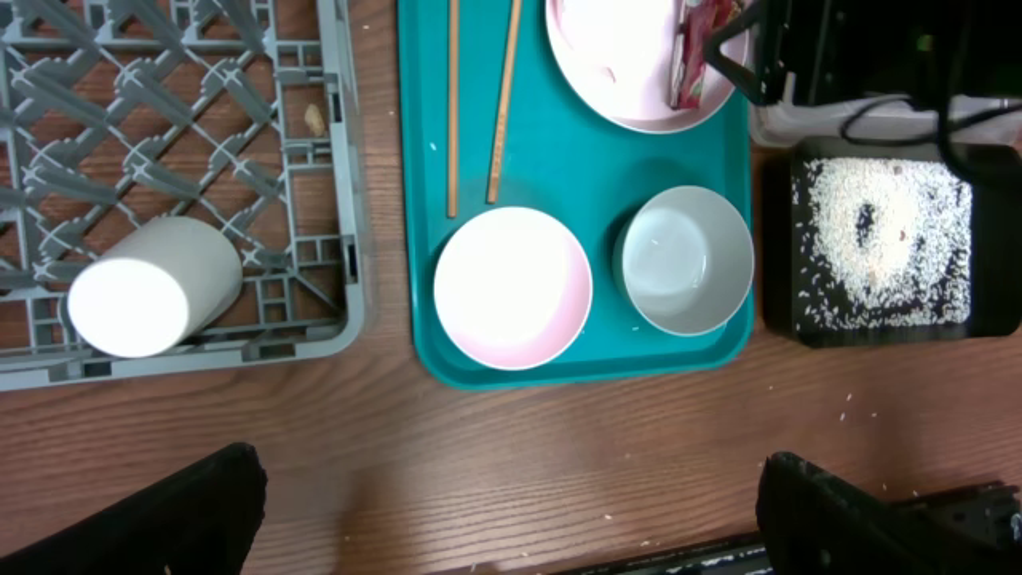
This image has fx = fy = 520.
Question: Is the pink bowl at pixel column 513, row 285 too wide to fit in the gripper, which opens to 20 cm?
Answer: No.

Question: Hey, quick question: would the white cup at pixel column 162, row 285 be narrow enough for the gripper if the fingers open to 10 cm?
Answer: Yes.

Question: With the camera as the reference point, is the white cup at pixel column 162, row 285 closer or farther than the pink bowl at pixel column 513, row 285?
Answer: Closer.

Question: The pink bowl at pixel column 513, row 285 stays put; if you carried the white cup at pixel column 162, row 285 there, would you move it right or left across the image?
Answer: Right.

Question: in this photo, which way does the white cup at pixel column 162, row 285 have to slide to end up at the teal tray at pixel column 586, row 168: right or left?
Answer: Right.

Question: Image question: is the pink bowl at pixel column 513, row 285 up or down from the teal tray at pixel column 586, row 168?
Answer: Down.

